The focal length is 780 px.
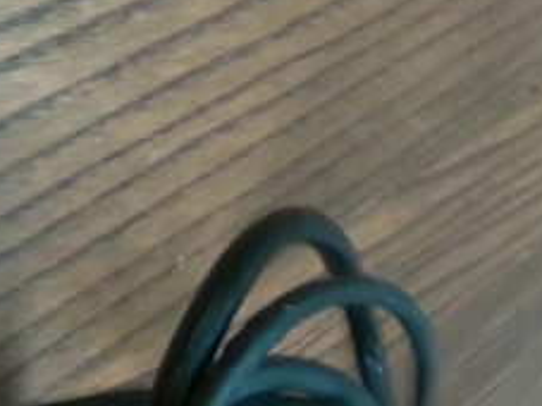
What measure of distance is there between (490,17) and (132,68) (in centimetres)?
14.5

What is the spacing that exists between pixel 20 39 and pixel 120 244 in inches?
1.77

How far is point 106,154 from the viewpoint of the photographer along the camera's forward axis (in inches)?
5.72

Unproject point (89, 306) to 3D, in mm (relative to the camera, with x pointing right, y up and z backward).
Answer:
(-35, -20, -147)

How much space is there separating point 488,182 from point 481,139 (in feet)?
0.053

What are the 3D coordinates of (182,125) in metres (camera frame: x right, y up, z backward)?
(-0.019, 0.016, -0.159)

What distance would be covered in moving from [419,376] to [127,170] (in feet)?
0.430

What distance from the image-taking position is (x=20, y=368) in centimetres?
13.7

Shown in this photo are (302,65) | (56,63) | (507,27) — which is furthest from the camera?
(507,27)

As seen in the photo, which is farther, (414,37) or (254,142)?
(414,37)

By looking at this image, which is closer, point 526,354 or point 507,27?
point 507,27

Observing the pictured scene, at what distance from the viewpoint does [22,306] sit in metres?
0.135

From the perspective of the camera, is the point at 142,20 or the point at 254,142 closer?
the point at 142,20

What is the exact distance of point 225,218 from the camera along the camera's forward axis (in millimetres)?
173

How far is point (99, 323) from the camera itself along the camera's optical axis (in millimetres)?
149

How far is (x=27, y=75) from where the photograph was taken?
0.130 m

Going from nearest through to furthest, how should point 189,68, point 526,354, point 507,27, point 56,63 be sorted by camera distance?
1. point 56,63
2. point 189,68
3. point 507,27
4. point 526,354

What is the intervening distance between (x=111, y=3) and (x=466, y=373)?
186 mm

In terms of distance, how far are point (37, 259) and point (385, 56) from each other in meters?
0.115

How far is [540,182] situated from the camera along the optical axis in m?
0.296

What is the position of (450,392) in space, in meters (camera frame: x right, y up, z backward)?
(0.057, -0.062, -0.265)

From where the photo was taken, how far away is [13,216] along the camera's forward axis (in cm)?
13.1

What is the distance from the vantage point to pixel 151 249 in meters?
0.157
